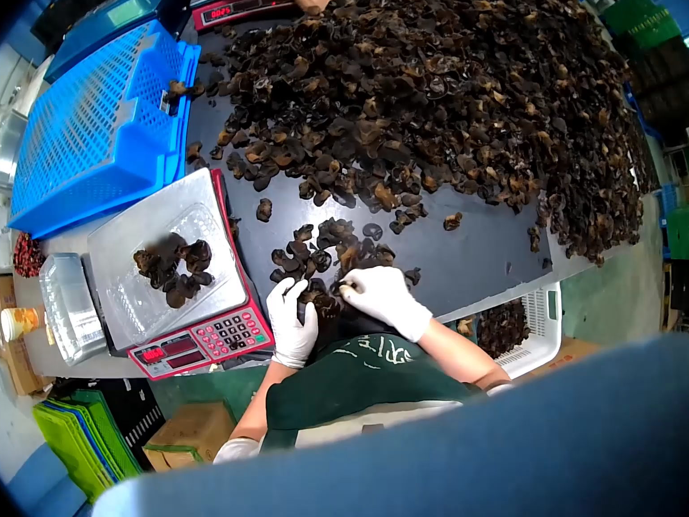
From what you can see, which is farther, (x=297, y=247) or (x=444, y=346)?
(x=297, y=247)

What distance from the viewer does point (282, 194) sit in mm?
492

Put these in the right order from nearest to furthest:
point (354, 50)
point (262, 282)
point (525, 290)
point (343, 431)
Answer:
point (343, 431)
point (354, 50)
point (262, 282)
point (525, 290)

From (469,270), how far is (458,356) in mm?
212

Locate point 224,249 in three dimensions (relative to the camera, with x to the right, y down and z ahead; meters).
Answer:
(-0.175, -0.014, 0.373)

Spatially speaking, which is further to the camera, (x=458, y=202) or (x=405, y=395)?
(x=458, y=202)

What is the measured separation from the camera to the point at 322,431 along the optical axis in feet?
0.740

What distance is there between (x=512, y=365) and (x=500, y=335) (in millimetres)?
135

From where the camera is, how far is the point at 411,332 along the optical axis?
38.7 cm

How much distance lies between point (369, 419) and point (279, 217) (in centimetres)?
36.7

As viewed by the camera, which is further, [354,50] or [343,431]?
[354,50]

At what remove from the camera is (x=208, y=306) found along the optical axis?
37.3cm

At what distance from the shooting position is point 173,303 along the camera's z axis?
0.348 meters

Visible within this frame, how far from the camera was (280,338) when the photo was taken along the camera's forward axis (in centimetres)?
40.9

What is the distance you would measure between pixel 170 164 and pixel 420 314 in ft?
1.771

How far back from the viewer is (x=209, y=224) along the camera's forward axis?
1.208 ft

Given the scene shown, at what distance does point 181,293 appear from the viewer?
34.3 cm

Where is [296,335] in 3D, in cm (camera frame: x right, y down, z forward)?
(-7.4, 11.7, 40.1)

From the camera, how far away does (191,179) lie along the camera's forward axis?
1.214 ft

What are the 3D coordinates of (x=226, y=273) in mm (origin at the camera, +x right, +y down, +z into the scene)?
(-171, 21, 371)

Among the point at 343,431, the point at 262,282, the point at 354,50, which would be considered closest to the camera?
the point at 343,431

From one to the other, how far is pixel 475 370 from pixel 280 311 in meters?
0.316

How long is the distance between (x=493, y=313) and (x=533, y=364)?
0.266 m
